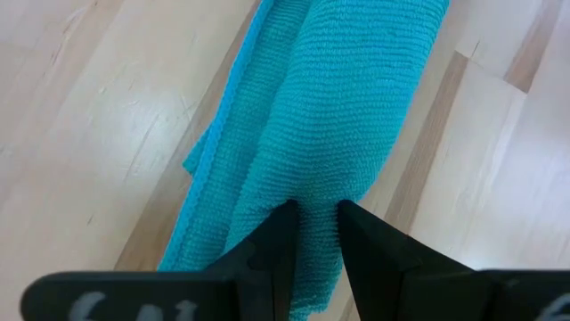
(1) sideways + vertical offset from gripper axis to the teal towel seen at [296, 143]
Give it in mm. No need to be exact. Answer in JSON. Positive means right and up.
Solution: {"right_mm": -7, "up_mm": 28}
